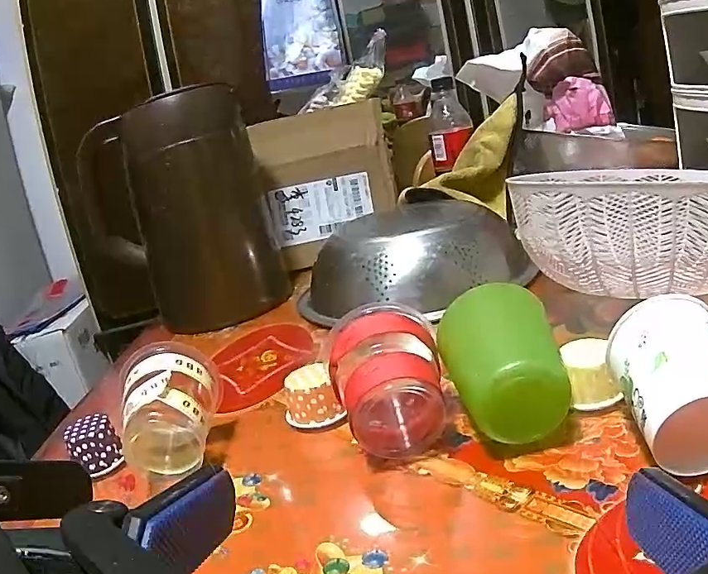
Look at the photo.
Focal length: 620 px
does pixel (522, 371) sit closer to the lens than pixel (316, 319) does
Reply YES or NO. YES
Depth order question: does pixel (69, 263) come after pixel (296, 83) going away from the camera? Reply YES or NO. YES
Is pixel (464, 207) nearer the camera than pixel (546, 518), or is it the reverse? pixel (546, 518)
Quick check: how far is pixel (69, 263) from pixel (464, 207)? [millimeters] 1521 mm
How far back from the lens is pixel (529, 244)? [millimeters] 470 mm
